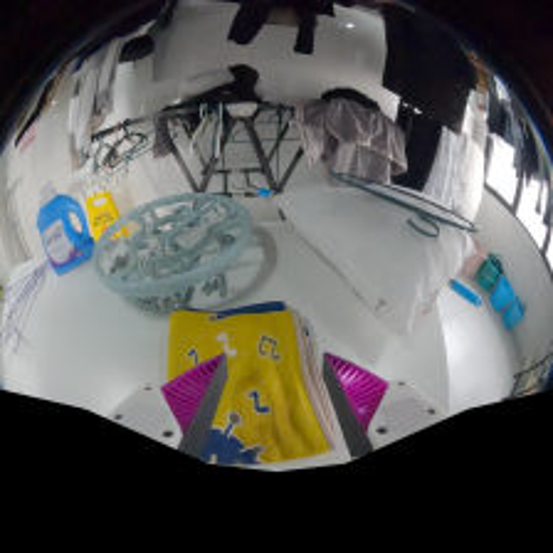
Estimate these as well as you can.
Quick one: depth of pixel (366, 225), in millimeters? around 305 mm
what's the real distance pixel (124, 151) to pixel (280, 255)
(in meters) around 0.846 m
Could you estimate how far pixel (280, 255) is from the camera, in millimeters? around 425 mm
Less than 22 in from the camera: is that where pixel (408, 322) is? yes
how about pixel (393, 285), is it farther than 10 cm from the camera yes
